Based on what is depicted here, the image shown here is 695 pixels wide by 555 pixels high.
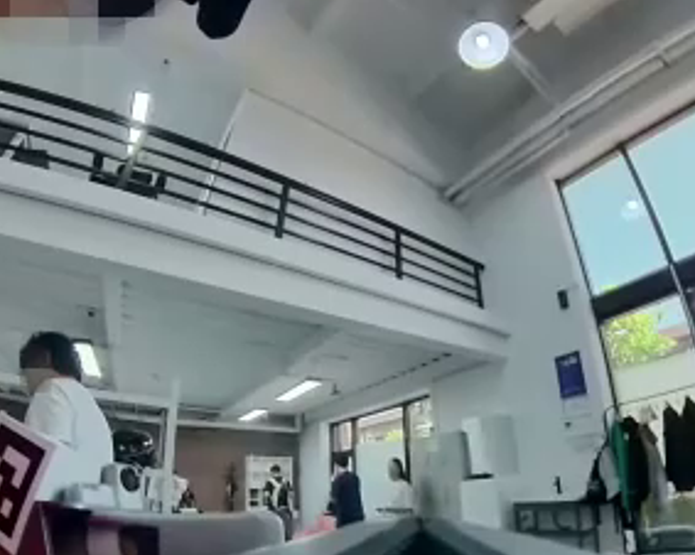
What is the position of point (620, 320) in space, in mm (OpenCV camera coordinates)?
(2669, 358, 3021)

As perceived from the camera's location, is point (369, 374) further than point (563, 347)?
Yes

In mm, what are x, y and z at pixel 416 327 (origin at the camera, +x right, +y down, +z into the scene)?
(623, 457, 3330)

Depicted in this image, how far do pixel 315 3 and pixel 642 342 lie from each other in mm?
5096

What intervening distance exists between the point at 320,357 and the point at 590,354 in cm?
296.2

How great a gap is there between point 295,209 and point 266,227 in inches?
17.54

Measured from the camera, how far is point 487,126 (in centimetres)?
503.8

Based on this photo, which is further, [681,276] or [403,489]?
[403,489]

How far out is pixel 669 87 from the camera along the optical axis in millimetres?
2853

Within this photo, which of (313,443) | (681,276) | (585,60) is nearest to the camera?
(681,276)

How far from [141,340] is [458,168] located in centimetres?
456.3

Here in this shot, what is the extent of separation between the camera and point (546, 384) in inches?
127.77

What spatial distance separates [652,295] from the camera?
2769 mm

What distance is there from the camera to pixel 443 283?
4176 mm

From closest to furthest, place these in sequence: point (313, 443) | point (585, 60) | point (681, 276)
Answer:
point (681, 276), point (585, 60), point (313, 443)

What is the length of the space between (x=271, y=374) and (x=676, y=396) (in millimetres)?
4535

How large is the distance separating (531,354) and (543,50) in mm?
3696

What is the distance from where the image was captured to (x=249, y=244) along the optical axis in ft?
9.025

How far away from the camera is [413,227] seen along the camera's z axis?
14.078 feet

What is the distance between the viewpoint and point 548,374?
326.2cm

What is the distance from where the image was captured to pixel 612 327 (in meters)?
3.068

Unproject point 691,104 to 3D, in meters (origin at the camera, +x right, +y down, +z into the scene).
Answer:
(3.552, -2.074, 2.852)

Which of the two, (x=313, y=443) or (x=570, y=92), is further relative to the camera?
(x=313, y=443)
